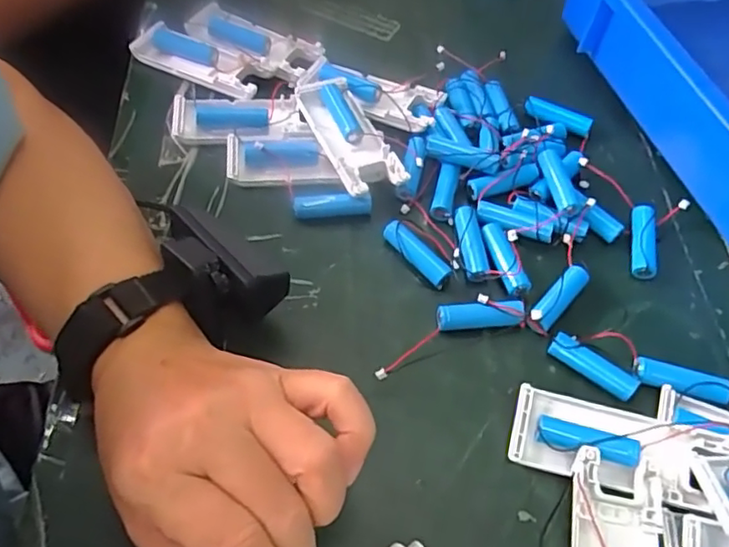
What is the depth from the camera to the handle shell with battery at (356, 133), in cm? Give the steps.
Opposite edges: (303, 86), (368, 191)
Actual size across the view ≈ 8.5 cm
Size in pixels = √((368 - 303)² + (191 - 86)²) = 123 px
Focal length ≈ 600 px
Depth = focal length · actual size / size in pixels = 600 · 8.5 / 123 = 41.5 cm
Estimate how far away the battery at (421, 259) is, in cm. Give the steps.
Opposite edges: (386, 225), (447, 282)
Actual size across the view ≈ 5.1 cm
Size in pixels = √((447 - 386)² + (282 - 225)²) = 83 px
Depth = focal length · actual size / size in pixels = 600 · 5.1 / 83 = 36.9 cm
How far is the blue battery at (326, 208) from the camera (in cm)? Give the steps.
Opposite edges: (292, 208), (372, 202)
Actual size across the view ≈ 5.1 cm
Size in pixels = √((372 - 292)² + (208 - 202)²) = 80 px
Depth = focal length · actual size / size in pixels = 600 · 5.1 / 80 = 38.2 cm
